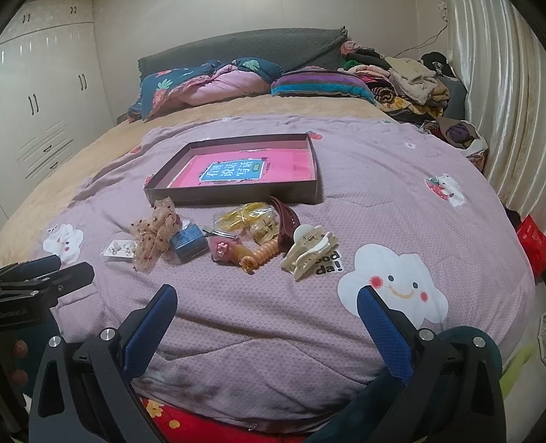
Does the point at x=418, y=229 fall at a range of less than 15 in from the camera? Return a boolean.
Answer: True
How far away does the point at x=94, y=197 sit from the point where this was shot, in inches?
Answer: 17.0 in
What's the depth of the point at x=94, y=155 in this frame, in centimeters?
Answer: 81.5 cm
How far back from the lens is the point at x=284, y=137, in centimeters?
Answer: 49.3 cm
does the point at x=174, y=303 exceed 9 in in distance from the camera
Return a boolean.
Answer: False
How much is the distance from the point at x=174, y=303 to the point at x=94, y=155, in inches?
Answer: 46.4 in
